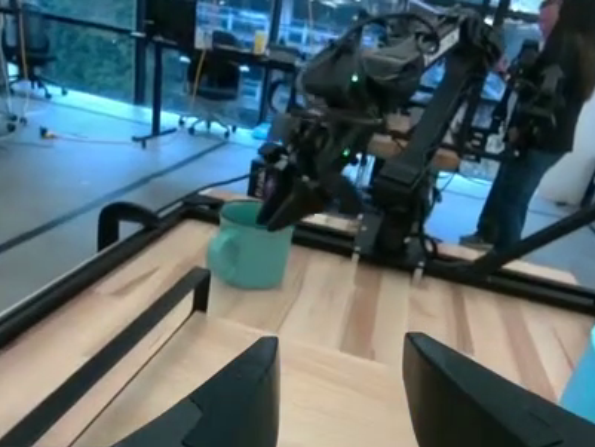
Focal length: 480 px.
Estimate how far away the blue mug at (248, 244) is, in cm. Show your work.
Real size ≈ 10.5 cm
Endpoints: (217, 236), (289, 256)
Apparent size = √((289 - 217)² + (256 - 236)²) = 75 px
Depth = focal length · real size / apparent size = 480 · 10.5 / 75 = 67.2 cm
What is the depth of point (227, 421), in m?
0.066
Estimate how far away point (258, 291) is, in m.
0.668
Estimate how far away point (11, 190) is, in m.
3.044
